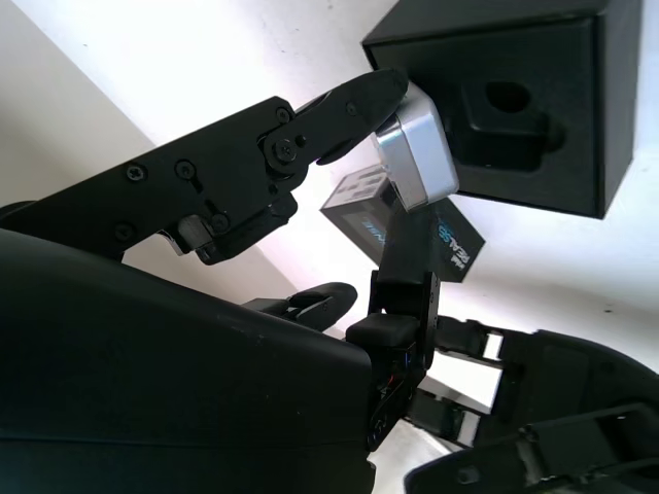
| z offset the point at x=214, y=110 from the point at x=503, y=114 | 25 cm |
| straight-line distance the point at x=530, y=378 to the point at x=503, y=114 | 15 cm |
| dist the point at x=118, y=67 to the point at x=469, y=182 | 46 cm |
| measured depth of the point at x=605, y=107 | 13 cm |
